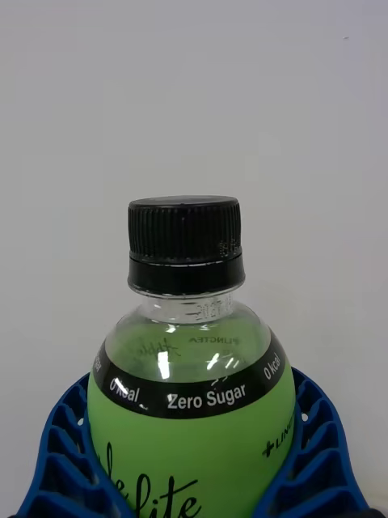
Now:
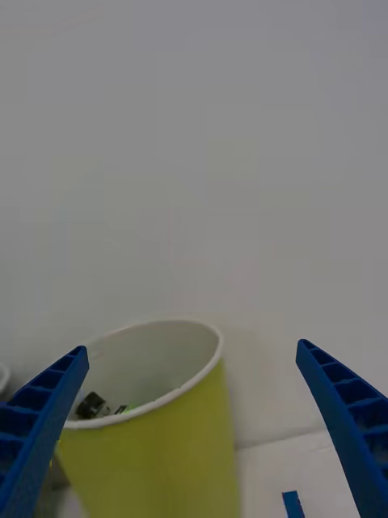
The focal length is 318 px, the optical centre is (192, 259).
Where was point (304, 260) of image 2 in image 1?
out of view
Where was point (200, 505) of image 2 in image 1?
out of view
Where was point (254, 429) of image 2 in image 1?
out of view
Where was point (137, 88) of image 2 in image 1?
[226, 124]
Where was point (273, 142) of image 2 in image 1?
out of view
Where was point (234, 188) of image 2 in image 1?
out of view
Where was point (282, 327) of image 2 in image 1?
out of view
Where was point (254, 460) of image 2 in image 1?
out of view
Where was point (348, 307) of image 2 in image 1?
out of view
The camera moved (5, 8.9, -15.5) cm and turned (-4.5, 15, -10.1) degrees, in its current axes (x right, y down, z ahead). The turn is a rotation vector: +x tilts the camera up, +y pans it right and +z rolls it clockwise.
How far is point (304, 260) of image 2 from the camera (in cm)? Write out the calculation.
Match in image 1: out of view, so can't triangulate
Depth by eye ≈ 42.5 cm
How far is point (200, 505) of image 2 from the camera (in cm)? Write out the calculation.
Match in image 1: out of view, so can't triangulate
Depth by eye ≈ 29.0 cm
